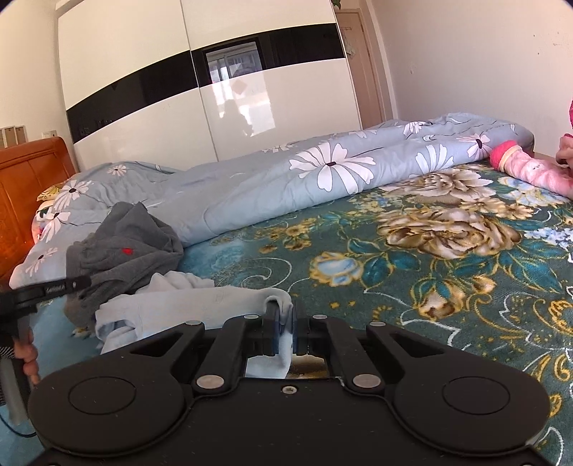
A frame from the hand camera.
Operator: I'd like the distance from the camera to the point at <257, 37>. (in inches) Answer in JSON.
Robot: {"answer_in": 55.7}
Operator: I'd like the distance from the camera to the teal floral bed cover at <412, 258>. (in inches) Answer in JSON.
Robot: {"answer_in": 13.0}
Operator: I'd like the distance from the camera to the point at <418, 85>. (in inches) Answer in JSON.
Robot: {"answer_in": 91.3}
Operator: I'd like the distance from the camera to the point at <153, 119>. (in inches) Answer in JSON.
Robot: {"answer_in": 59.4}
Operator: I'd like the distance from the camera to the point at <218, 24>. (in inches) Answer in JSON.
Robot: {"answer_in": 52.1}
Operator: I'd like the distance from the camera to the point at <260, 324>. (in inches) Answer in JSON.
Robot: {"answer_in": 3.9}
